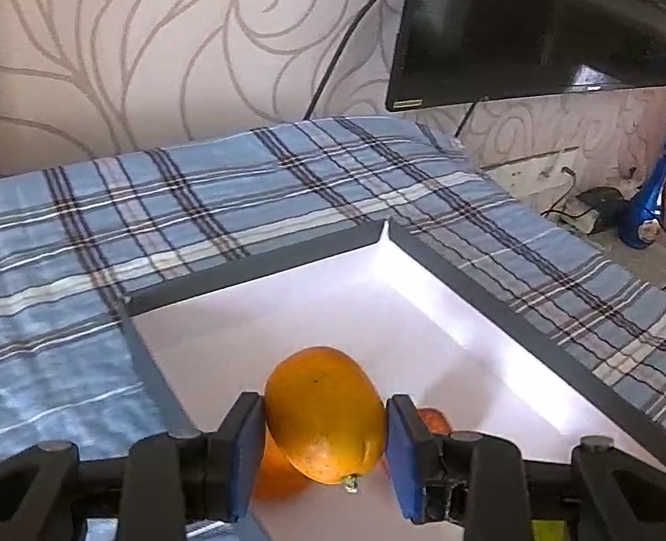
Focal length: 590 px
The range from the camera to the spot at pixel column 132, row 511 is 74 mm.
Of the spot at pixel column 307, row 109 and the spot at pixel column 553, row 238, the one farther from the camera is the spot at pixel column 307, row 109.
The depth of the spot at pixel column 223, row 461 is 101 mm.
From the spot at pixel column 307, row 109 to the spot at pixel column 553, row 238 it is 361 mm.
